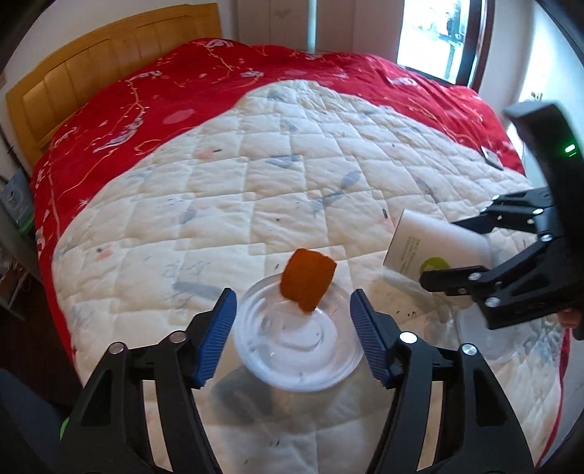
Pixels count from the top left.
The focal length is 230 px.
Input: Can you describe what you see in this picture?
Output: Robot grippers are working over a bed, with one at the right holding a white object and a small brown item resting on a round, shallow piece in front of me.
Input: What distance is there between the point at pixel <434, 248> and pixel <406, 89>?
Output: 34.0 in
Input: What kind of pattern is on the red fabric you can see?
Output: Floral, with swirling vines
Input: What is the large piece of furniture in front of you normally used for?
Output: Sleeping
